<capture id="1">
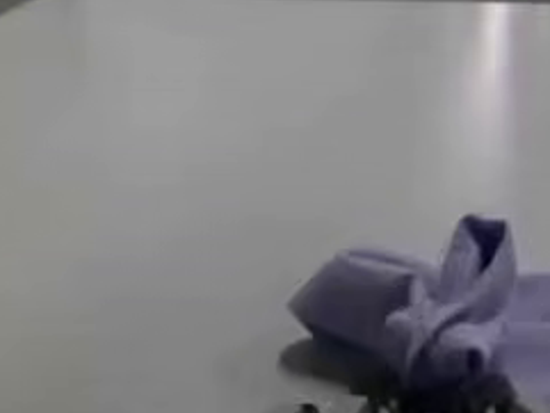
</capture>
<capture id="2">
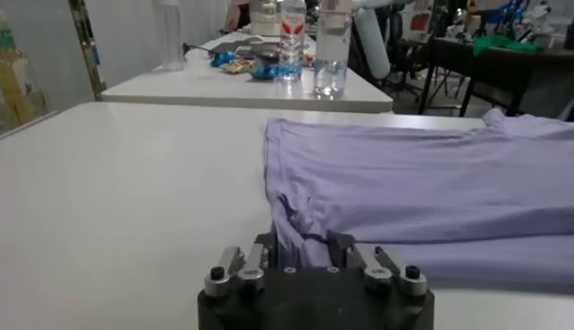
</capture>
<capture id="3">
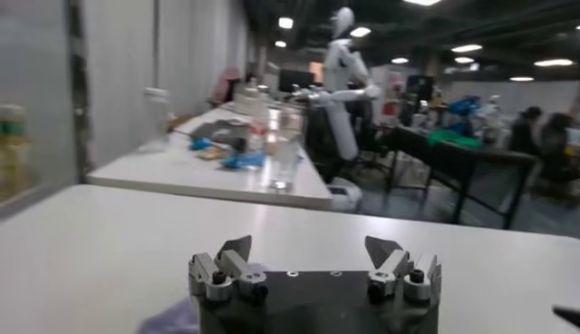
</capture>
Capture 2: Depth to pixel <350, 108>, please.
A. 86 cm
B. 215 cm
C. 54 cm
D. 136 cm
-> C
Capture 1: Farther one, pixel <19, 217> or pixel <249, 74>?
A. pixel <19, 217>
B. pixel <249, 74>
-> B
